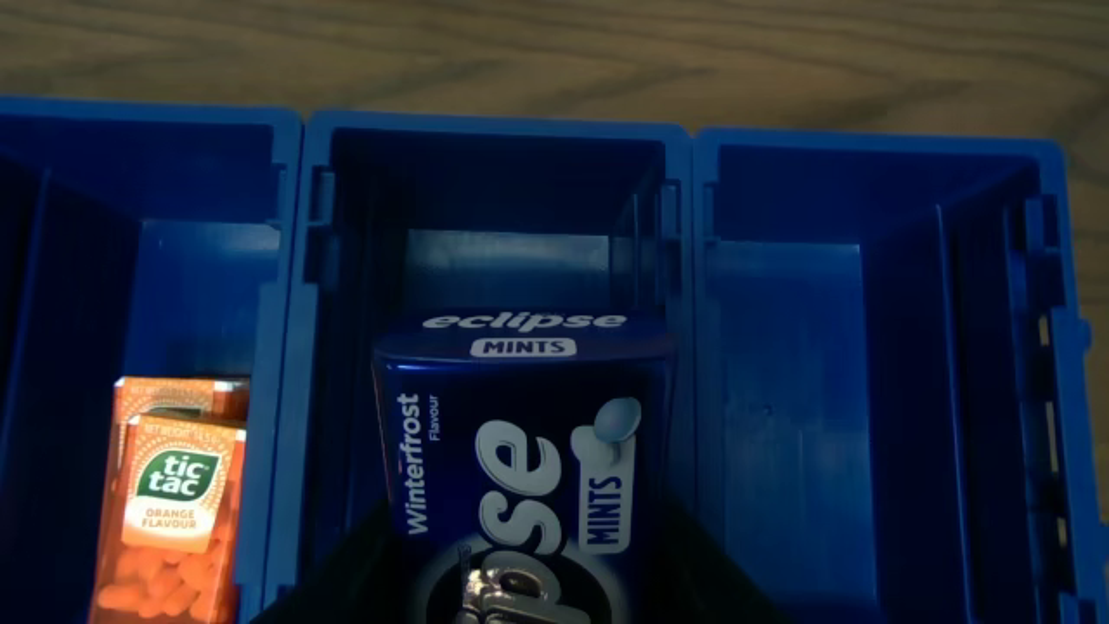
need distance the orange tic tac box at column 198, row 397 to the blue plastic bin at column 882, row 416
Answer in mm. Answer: 238
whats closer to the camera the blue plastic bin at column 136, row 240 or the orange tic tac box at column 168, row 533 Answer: orange tic tac box
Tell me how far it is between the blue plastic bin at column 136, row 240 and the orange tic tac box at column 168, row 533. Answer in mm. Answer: 107
